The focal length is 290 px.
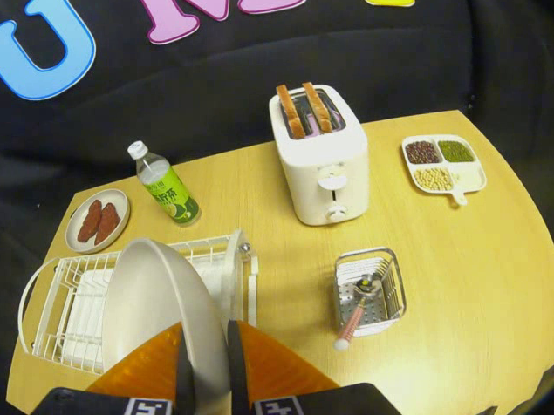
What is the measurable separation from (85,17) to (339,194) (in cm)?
63.2

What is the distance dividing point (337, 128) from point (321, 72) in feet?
1.02

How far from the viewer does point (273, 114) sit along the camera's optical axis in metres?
0.45

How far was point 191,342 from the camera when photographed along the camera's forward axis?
0.10 m

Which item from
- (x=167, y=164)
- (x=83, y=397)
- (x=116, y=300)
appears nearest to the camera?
(x=83, y=397)

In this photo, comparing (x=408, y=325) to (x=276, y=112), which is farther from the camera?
(x=276, y=112)

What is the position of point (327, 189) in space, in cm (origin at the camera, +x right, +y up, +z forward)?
(7.2, 2.9, 39.9)

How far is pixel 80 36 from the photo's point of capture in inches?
15.26

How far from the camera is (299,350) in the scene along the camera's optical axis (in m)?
0.35

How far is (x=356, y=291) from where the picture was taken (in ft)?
1.16

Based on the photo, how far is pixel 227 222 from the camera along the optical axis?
1.763 ft

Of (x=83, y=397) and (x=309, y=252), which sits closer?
(x=83, y=397)

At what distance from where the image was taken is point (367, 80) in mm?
632

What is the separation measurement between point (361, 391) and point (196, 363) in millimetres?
65

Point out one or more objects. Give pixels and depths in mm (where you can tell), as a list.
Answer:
- toaster (322, 164): 362 mm
- divided tray (444, 166): 473 mm
- small dish (98, 221): 582 mm
- metal basket (371, 288): 344 mm
- white dish rack (67, 312): 427 mm
- plate (163, 303)

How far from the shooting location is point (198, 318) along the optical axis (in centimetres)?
11.5

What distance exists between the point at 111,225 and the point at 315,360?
52.5 cm

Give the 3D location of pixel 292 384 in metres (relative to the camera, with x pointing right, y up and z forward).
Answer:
(0.010, -0.071, 0.083)
